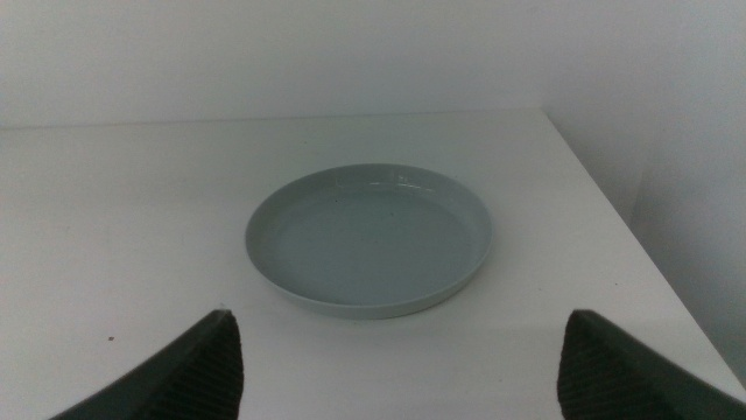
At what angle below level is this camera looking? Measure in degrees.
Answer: About 33 degrees.
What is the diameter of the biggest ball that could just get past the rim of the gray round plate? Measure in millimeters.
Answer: About 170 mm.
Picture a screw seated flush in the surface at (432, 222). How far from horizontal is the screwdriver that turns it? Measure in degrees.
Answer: About 89 degrees.
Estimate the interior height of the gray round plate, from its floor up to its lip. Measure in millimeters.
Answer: About 16 mm.
